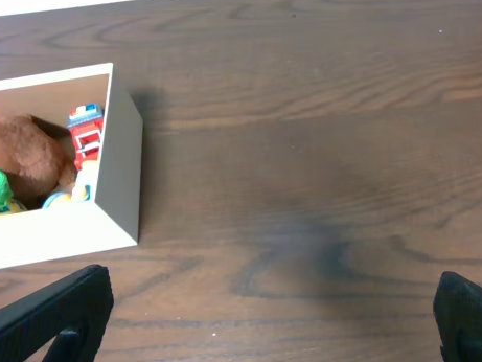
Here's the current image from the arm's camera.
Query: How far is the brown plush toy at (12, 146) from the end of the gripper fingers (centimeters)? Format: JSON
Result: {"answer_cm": 37.9}
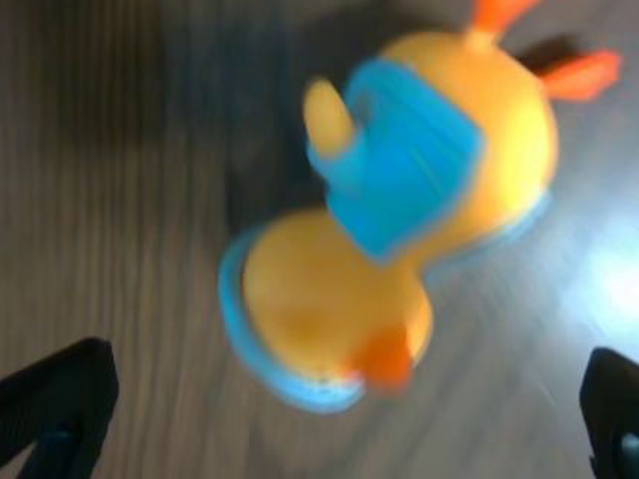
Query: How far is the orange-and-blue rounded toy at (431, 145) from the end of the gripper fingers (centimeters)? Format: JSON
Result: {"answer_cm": 5.0}
